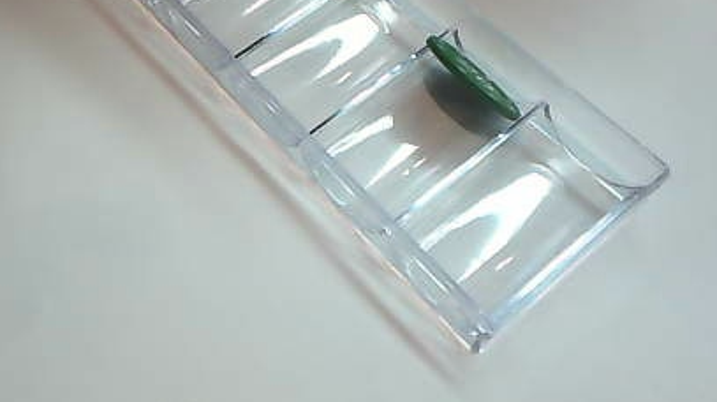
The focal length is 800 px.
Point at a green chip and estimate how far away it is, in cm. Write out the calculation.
Pixel: (453, 59)
Edge pixels: (429, 37), (517, 118)
Apparent size = √((517 - 429)² + (118 - 37)²) = 120 px
True size ≈ 3.9 cm
Distance from the camera = focal length · true size / apparent size = 800 · 3.9 / 120 = 26.0 cm
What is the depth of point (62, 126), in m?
0.288
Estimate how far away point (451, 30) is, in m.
0.297
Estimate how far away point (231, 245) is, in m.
0.261
